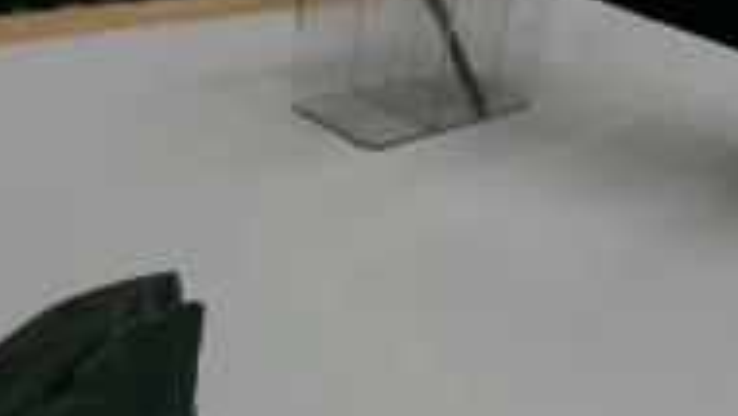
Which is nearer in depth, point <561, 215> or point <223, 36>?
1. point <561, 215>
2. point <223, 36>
1
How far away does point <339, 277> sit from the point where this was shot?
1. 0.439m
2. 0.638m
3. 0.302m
3
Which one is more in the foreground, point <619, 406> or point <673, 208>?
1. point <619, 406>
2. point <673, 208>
1
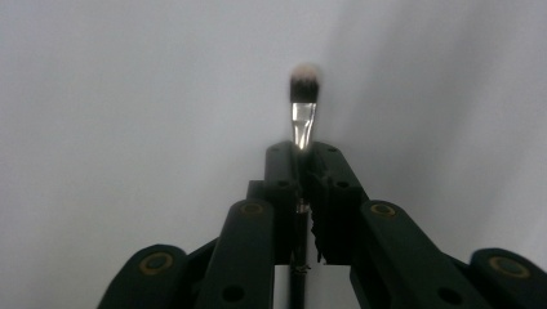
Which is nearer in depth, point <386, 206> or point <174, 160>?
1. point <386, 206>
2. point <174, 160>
1
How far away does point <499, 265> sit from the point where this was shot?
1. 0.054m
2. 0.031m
1
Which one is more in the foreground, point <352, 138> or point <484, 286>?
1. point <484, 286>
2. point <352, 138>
1
